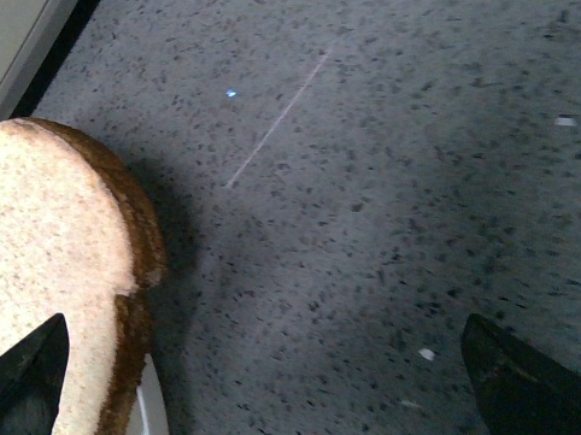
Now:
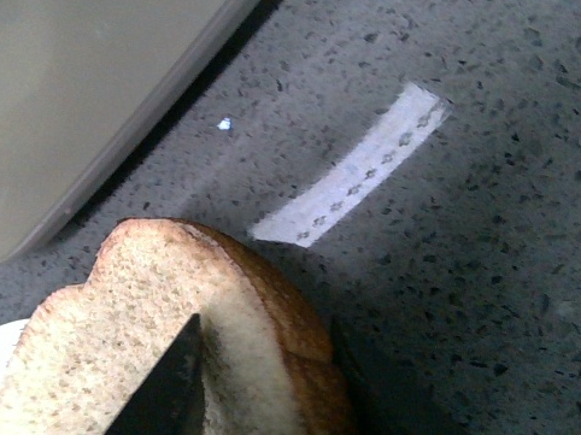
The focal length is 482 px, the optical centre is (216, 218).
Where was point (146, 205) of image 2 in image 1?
hidden
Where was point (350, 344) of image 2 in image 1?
on the gripper
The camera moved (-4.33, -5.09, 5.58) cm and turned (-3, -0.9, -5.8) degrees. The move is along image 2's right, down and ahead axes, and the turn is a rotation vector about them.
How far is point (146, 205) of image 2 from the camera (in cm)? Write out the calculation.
Match in image 1: hidden, so can't triangulate
Depth ≈ 16.1 cm
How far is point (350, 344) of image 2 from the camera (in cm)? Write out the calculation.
Match in image 1: it moves with the camera, so can't triangulate
Depth ≈ 8.7 cm
